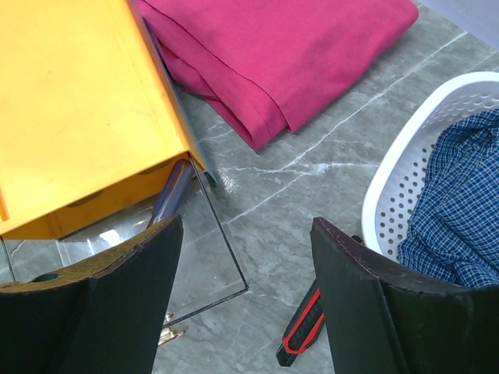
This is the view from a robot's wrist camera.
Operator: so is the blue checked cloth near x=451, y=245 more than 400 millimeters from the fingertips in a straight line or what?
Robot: Nope.
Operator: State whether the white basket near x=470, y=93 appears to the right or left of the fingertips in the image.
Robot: right
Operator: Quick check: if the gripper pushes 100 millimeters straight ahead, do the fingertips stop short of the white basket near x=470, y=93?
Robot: Yep.
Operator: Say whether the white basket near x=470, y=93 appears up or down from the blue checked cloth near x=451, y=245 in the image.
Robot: up
